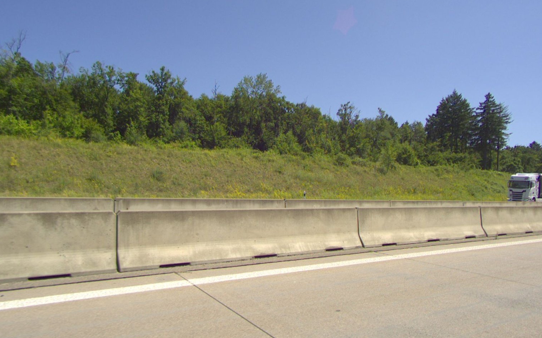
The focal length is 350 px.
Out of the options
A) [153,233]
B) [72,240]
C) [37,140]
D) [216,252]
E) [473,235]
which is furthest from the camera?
[37,140]

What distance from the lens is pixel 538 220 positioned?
1510 cm

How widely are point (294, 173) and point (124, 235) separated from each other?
37700 mm

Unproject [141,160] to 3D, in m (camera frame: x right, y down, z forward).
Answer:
(-12.71, -0.84, 33.63)

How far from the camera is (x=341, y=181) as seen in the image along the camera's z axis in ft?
150

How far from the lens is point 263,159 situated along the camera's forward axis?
43.0 metres

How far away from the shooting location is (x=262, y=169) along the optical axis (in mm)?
41385

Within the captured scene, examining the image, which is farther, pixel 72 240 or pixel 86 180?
pixel 86 180

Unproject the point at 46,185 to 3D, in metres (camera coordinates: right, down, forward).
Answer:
(-17.09, 1.19, 25.58)

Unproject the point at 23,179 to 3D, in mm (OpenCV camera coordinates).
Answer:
(-18832, 756, 25470)

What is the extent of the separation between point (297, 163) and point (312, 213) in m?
37.8

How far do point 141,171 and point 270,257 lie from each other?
90.3 ft

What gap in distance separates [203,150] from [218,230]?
110 ft

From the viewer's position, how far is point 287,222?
26.3 feet

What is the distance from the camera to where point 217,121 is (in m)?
65.0

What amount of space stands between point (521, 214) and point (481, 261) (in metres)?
8.92

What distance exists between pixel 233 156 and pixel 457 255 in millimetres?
34393

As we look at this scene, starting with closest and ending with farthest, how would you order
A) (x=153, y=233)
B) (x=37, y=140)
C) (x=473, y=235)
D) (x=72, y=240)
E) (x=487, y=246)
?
(x=72, y=240)
(x=153, y=233)
(x=487, y=246)
(x=473, y=235)
(x=37, y=140)

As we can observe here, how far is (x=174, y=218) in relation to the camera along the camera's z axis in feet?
21.2

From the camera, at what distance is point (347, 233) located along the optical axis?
909 centimetres

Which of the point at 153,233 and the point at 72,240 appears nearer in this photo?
the point at 72,240

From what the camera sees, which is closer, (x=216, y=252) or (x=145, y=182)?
(x=216, y=252)

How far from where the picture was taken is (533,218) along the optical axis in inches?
590
